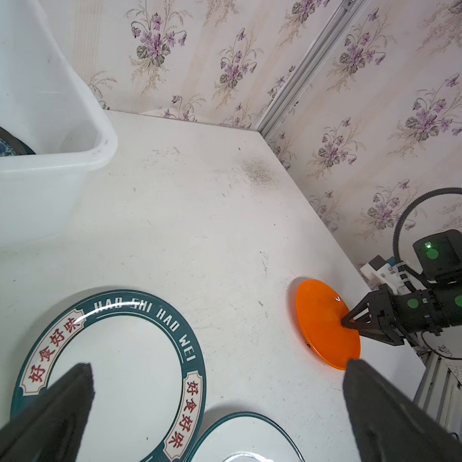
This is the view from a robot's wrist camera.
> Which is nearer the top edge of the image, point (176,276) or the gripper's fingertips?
Point (176,276)
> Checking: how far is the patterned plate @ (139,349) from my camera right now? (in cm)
29.2
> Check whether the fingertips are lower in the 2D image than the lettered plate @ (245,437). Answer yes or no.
No
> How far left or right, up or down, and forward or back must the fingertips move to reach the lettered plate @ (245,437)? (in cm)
right 2.7, down 24.1, forward 9.8
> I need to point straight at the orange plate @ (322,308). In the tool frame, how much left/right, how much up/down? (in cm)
right 18.9, down 25.7
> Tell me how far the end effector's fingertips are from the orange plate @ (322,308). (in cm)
44.1
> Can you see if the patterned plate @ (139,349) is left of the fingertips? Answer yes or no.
Yes
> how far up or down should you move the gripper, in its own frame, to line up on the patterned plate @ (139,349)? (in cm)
down 15.8
